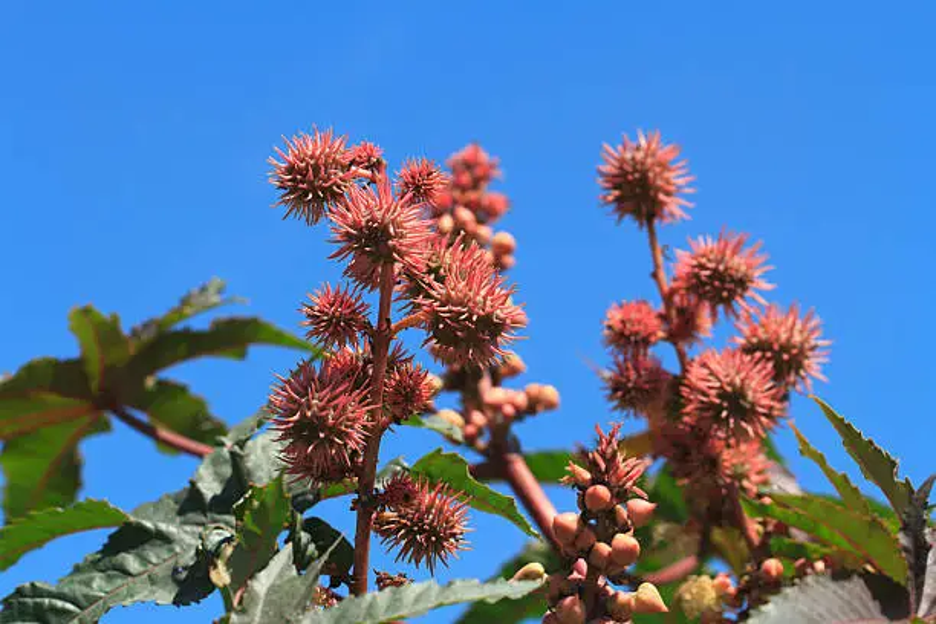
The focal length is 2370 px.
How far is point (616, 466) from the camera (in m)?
0.69
